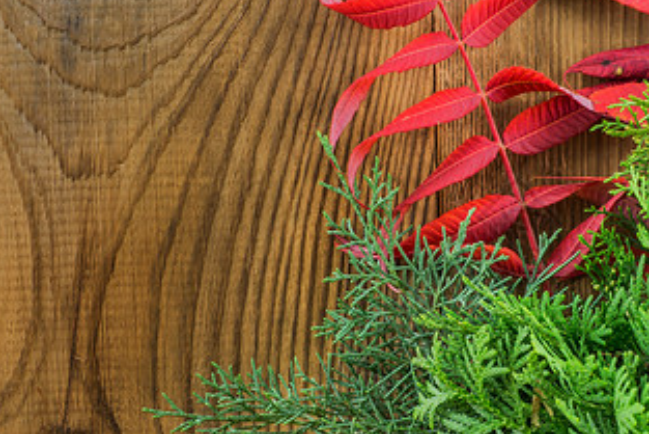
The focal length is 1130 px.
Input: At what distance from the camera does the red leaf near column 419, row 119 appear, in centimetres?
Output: 65.2 centimetres
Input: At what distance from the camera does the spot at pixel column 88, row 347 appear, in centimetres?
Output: 68.7 centimetres
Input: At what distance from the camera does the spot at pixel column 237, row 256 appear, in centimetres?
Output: 68.9 centimetres
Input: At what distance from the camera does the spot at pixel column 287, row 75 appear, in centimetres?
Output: 68.9 centimetres
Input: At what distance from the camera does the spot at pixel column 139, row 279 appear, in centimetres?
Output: 68.6 centimetres
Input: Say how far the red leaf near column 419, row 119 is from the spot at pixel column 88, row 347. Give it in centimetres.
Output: 24.5 centimetres
